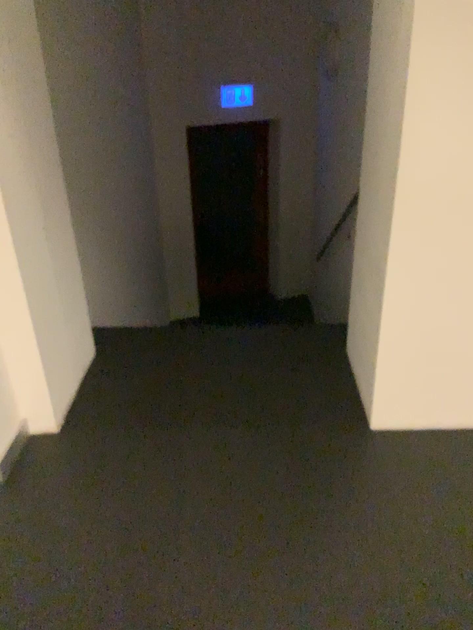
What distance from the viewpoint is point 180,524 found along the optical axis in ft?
5.54

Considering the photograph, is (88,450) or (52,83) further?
(52,83)

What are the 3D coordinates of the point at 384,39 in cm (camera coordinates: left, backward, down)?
(-49, -175, -89)

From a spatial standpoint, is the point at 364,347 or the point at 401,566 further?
the point at 364,347

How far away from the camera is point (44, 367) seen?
6.52ft

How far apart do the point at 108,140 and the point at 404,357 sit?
8.80 ft

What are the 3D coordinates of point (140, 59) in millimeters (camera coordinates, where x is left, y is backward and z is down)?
(840, -4703, -2204)

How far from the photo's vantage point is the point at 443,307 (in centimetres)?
182

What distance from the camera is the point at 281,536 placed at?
164 cm

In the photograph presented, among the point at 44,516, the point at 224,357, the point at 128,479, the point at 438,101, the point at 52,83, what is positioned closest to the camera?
the point at 438,101

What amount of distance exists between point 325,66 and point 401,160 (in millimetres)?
3328

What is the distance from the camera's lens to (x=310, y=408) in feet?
7.19

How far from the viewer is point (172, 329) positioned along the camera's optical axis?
9.45 feet

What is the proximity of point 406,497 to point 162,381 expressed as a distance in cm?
114

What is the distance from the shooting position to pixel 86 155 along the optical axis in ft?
10.2

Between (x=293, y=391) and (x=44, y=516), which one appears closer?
(x=44, y=516)

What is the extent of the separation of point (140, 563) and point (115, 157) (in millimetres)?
3075

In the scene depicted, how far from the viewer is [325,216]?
16.2ft

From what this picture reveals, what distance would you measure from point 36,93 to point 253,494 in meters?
1.62

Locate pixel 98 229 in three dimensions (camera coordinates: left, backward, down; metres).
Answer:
(0.84, -3.28, -0.49)

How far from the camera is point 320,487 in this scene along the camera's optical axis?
5.93 feet

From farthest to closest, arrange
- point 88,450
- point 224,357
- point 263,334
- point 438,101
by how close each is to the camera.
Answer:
point 263,334 > point 224,357 > point 88,450 > point 438,101

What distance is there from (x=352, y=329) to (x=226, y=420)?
2.30 ft
